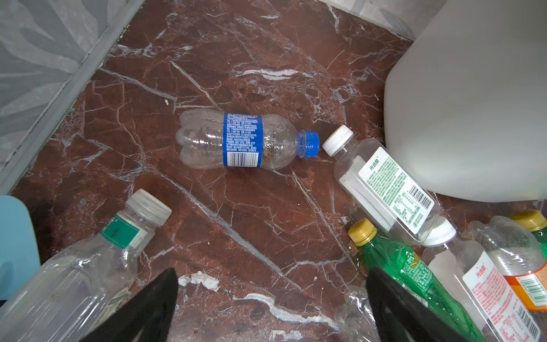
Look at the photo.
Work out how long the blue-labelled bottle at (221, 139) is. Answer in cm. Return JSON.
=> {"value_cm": 15.6}
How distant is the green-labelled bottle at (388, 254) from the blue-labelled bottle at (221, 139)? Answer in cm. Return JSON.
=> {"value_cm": 22.0}
